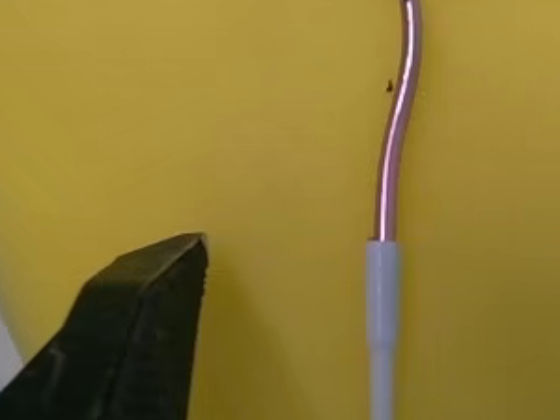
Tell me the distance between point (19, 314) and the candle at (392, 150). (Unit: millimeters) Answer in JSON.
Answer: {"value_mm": 59}
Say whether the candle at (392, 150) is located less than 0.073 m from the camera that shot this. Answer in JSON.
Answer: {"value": false}
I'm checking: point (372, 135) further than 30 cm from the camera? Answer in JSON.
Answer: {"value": false}
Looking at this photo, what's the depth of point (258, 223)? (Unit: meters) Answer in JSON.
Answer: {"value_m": 0.109}
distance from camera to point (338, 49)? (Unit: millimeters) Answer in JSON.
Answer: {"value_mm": 113}
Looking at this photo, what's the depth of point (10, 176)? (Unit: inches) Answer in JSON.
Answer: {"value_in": 4.5}
